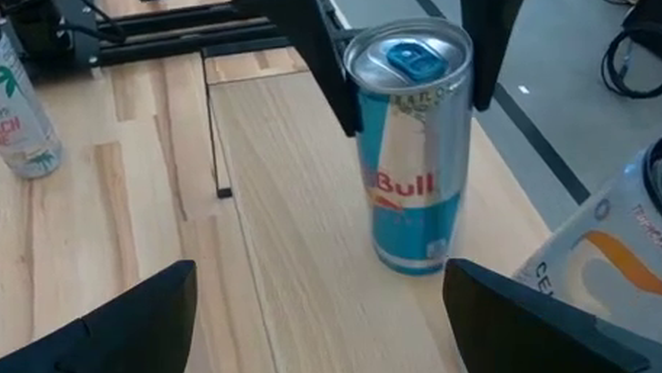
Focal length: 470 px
[request] Find the depth of the point at (x=343, y=0).
Options: 1.114 metres | 0.786 metres | 2.241 metres | 1.580 metres
[reply] 2.241 metres
[request] Would you say the point at (x=131, y=21) is behind the point at (x=97, y=301), depth-wise, from the camera's view?
Options: Yes | No
[reply] Yes
[request] For this photo, is the point at (x=411, y=142) or the point at (x=157, y=334) closer to the camera?
Options: the point at (x=411, y=142) | the point at (x=157, y=334)
[reply] the point at (x=157, y=334)
[request] Camera-to-point at (x=504, y=106) range?
Options: 1.023 metres | 1.916 metres
[reply] 1.916 metres
[request] Check: the point at (x=588, y=263) nearer than 0.27 metres to camera?
Options: No | Yes
[reply] Yes
